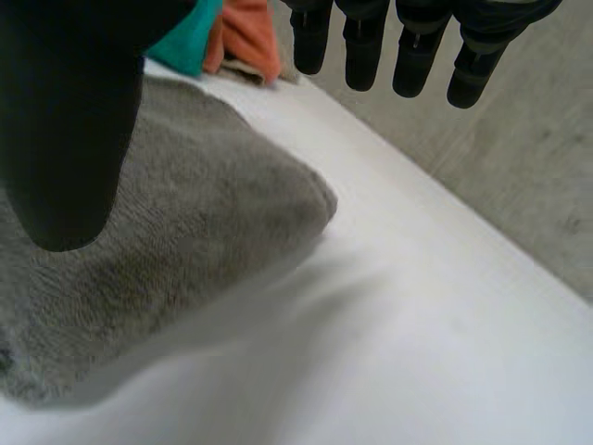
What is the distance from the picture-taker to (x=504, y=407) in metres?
0.245

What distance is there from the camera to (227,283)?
0.207 m

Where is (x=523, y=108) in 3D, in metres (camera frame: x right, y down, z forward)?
(0.346, -0.168, 0.545)

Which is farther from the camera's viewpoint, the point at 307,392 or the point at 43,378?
the point at 307,392

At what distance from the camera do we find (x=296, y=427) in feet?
0.550

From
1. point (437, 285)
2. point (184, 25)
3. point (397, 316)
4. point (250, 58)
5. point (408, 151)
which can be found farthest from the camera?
point (408, 151)

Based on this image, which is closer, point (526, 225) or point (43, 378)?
point (43, 378)

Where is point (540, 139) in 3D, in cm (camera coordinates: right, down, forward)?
(36.6, -11.8, 53.4)

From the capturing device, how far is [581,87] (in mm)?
497

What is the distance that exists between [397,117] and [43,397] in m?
0.663

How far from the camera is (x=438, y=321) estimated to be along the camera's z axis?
0.945 feet

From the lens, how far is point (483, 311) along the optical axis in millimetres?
334

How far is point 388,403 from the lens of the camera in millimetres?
203

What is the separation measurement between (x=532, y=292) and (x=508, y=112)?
28.4cm

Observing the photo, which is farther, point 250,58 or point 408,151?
point 408,151

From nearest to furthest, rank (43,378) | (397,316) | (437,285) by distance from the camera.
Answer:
(43,378) → (397,316) → (437,285)

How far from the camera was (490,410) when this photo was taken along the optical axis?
237 mm

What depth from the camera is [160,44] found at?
0.436m

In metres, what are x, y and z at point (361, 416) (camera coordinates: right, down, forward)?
(0.036, 0.102, 0.188)

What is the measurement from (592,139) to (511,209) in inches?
5.42

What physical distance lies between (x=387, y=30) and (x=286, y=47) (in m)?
0.254

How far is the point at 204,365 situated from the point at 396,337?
137 millimetres

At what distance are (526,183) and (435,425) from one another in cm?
47.4
